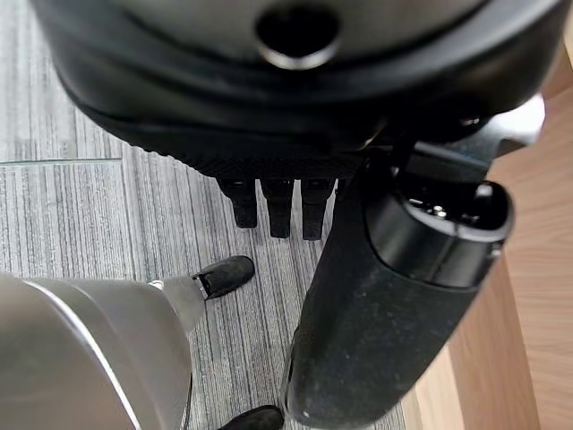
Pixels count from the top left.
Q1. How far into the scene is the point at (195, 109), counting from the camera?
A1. Approx. 1.9 in

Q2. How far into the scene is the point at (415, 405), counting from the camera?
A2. Approx. 21.6 in

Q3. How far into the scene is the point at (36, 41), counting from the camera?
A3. Approx. 20.4 in

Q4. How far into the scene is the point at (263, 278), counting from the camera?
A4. Approx. 22.4 in

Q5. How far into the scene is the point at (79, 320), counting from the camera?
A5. Approx. 4.9 in

